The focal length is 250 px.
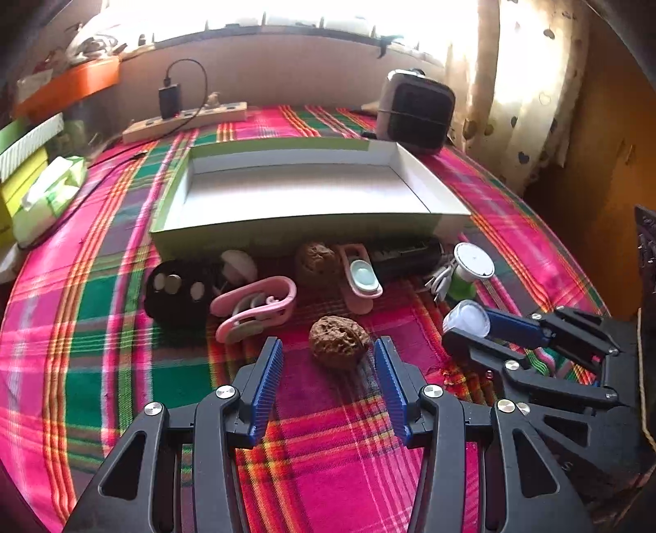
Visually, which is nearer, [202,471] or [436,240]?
[202,471]

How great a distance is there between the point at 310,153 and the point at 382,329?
8.19 inches

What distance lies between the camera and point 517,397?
0.078 metres

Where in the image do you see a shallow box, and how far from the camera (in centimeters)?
[312,230], 15.7 centimeters

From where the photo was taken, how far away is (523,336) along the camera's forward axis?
119mm

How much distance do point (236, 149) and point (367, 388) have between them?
247mm

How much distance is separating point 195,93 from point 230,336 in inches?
24.15

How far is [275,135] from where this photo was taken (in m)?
0.328

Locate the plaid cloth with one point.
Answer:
[103,295]

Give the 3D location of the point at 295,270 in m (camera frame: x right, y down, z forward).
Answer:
(-0.019, -0.005, 0.149)

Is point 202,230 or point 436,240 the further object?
point 436,240

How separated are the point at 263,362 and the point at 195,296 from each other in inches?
2.45

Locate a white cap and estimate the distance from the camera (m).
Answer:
(468, 318), 0.134 m

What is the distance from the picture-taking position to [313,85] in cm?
49.0

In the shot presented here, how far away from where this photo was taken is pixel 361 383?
4.87 inches

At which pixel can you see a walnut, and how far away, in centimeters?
[338,342], 11.3 centimeters

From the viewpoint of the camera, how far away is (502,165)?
0.719m

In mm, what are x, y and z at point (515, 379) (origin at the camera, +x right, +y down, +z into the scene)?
(84, 45, 83)

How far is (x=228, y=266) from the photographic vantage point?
137 mm

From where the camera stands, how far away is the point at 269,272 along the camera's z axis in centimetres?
16.3

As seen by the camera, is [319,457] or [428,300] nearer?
[319,457]
